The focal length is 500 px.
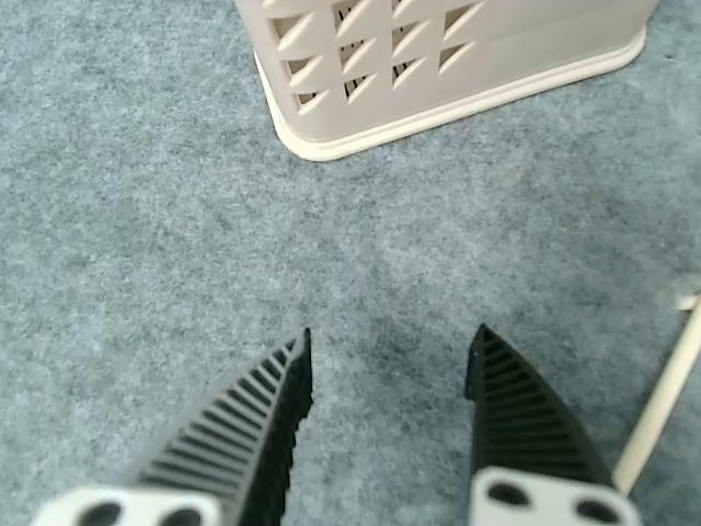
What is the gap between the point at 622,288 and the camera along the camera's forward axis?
15.6 cm

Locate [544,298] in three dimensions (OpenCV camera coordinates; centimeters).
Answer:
(6.5, 1.3, 15.8)

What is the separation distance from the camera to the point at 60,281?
17.1 cm

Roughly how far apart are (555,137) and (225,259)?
0.392 ft

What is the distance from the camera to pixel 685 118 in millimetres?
168

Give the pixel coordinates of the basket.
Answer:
(438, 66)

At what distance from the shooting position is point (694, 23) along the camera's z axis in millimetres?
174

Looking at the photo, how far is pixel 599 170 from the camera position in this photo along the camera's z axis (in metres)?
0.164

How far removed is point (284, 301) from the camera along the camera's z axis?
0.165m

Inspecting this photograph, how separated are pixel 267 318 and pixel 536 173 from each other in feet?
0.333

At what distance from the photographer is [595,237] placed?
0.161 metres

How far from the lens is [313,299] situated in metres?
0.163

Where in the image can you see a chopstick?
(668, 400)

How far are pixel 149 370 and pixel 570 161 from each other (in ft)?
0.508

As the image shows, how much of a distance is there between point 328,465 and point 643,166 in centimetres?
14.0

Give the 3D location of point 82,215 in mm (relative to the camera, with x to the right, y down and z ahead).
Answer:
(-91, -15, 176)
